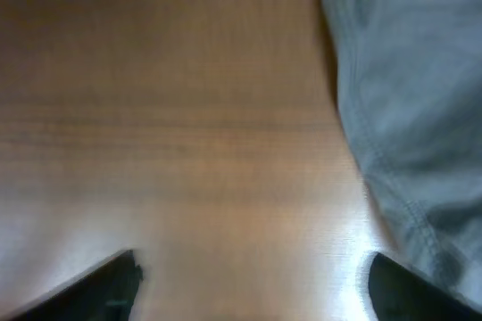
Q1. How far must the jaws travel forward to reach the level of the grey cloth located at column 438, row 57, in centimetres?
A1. 17.6 centimetres from the fingertips.

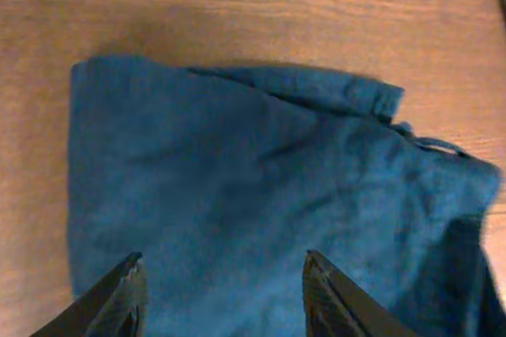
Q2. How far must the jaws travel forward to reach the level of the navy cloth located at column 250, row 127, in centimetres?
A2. 11.2 centimetres from the fingertips.

